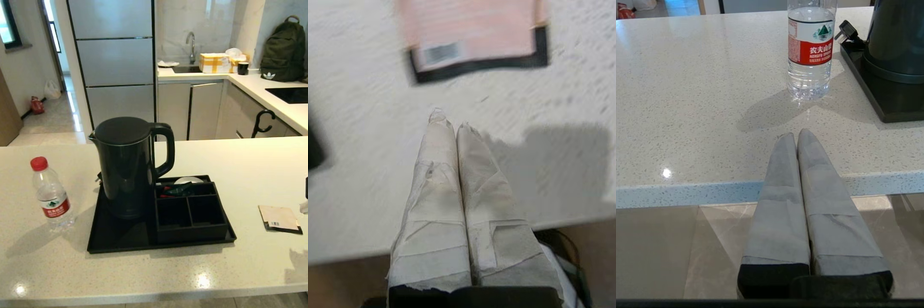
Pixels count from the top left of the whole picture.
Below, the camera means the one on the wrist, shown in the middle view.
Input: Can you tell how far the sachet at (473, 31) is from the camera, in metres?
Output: 0.178 meters
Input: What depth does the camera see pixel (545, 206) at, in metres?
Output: 0.208 meters
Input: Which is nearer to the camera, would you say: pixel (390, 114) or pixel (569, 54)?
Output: pixel (569, 54)
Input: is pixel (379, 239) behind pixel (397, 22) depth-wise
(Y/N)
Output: Y
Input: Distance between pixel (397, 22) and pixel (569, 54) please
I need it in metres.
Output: 0.100 meters
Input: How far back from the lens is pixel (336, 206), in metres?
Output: 0.247 meters
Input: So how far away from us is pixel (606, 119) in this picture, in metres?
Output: 0.181 meters
